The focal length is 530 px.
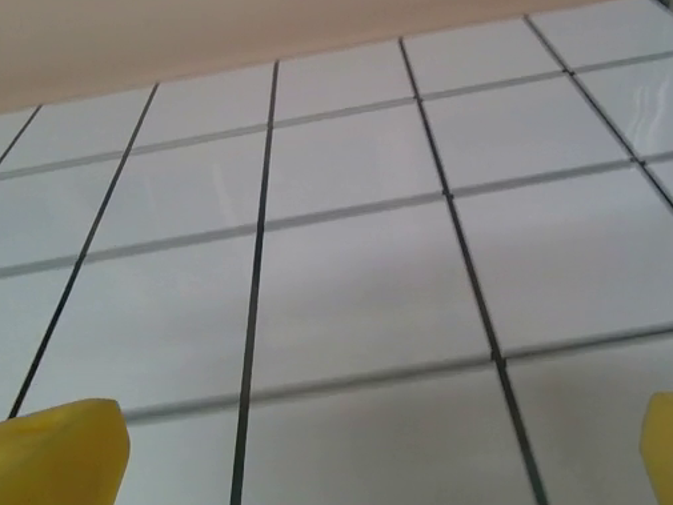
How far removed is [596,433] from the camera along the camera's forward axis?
0.568ft

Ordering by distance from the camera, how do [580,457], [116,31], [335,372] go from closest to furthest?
[580,457]
[335,372]
[116,31]

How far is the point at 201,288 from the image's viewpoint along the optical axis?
0.847 feet

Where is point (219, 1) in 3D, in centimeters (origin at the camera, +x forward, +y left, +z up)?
(42.2, 9.5, 20.3)

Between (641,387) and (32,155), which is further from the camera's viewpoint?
(32,155)

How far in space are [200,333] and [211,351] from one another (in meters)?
0.012

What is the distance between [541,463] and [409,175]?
0.538 ft

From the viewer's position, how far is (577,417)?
0.178 m

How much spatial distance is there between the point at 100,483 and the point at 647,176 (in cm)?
26.2

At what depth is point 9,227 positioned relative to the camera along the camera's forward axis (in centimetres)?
32.7

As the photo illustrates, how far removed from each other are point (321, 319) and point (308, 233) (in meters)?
0.056

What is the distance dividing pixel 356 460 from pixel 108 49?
407 millimetres

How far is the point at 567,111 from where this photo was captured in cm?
30.1

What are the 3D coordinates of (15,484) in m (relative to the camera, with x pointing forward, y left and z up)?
(0.072, 0.042, -0.030)

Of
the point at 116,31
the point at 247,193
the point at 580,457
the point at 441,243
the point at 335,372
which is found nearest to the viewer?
the point at 580,457

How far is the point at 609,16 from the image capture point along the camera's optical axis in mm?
371

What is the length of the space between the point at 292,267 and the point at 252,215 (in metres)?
0.050

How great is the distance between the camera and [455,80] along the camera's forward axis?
0.347 meters

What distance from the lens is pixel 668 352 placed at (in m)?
0.187

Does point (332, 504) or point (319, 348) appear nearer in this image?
point (332, 504)

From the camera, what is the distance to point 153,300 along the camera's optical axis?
259mm

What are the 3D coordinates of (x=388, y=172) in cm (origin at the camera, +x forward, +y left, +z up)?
(29.2, -2.9, 4.5)

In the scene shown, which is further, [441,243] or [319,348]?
[441,243]
